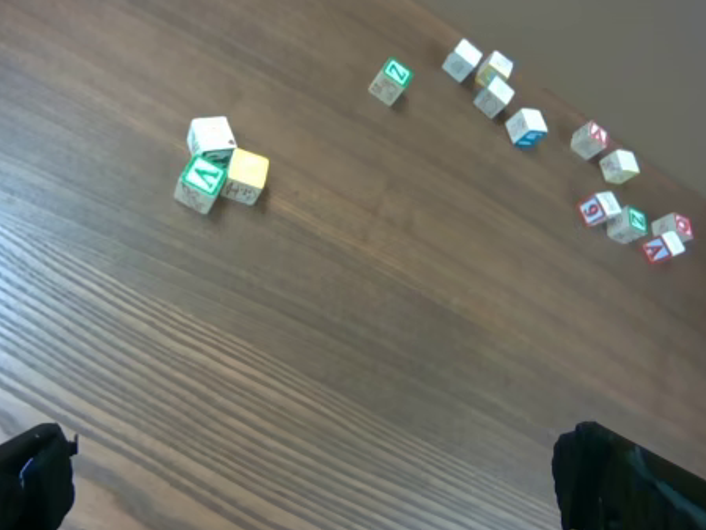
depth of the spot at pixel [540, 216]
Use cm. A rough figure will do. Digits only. 59
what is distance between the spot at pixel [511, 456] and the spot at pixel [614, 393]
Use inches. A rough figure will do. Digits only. 6
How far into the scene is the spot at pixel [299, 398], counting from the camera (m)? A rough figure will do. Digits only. 0.39
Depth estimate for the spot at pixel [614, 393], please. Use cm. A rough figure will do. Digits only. 53
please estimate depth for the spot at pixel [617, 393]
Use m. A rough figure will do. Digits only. 0.54
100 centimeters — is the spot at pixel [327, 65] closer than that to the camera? Yes.
